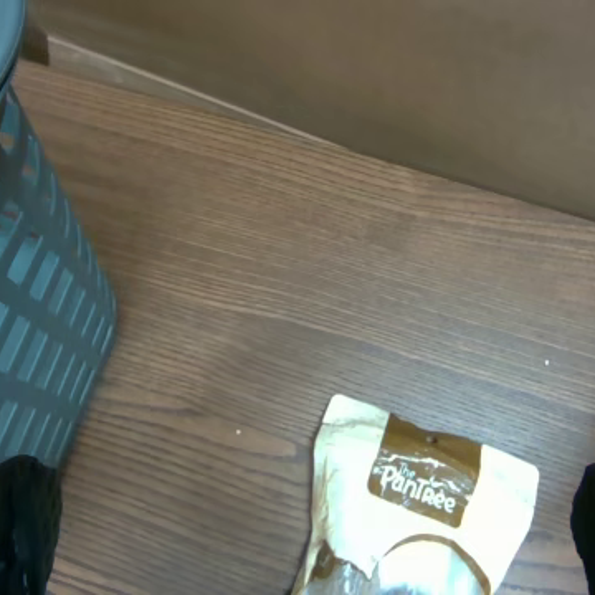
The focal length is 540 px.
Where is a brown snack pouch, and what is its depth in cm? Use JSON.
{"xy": [425, 496], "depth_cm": 35.7}
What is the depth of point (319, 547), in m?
0.36
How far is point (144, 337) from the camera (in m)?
0.41
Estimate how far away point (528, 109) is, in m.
0.39
